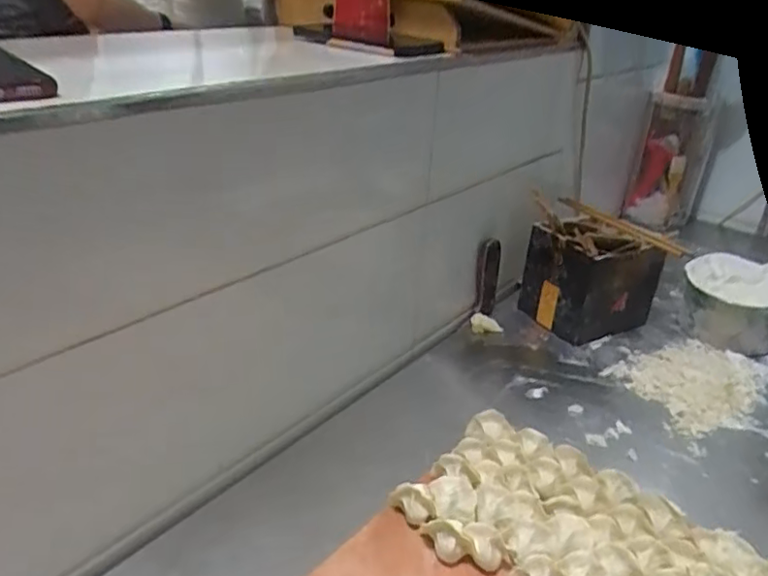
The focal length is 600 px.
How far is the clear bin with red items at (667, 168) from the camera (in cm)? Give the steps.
Edge pixels: (689, 95), (652, 228)
True size ≈ 27.0 cm
Size in pixels = √((689 − 652)² + (228 − 95)²) = 138 px
Distance from the camera = focal length × true size / size in pixels = 600 × 27.0 / 138 = 117.4 cm
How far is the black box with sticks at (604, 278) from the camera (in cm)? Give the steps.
Edge pixels: (535, 193), (692, 255)
True size ≈ 24.1 cm
Size in pixels = √((692 − 535)² + (255 − 193)²) = 169 px
Distance from the camera = focal length × true size / size in pixels = 600 × 24.1 / 169 = 85.6 cm
